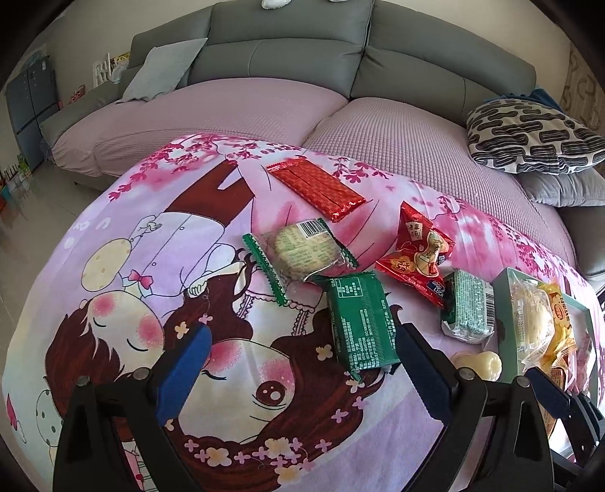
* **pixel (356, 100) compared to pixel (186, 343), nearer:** pixel (186, 343)
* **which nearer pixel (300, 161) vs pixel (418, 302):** pixel (418, 302)
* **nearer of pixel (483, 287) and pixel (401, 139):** pixel (483, 287)
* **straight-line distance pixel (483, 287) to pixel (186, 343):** 233 mm
